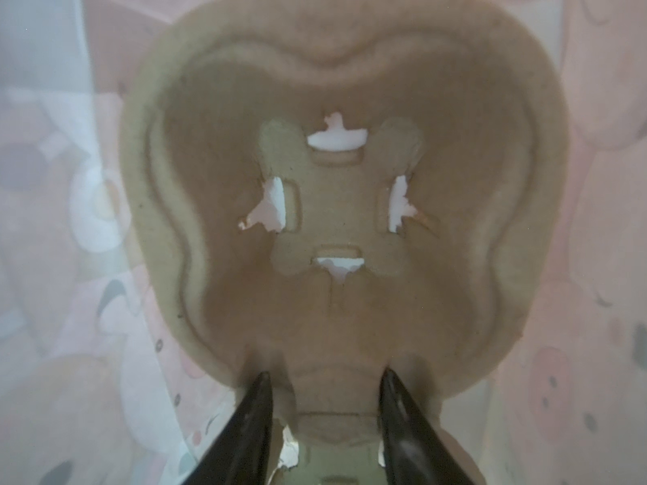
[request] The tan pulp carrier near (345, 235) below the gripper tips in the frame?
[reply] No.
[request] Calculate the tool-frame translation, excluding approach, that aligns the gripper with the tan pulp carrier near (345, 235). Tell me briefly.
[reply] You'd move 9 millimeters right and 32 millimeters up.
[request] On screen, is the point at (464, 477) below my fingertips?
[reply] Yes.
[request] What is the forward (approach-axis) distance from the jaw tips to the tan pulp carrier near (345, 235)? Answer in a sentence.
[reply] The along-axis distance from the fingertips to the tan pulp carrier near (345, 235) works out to 48 millimeters.
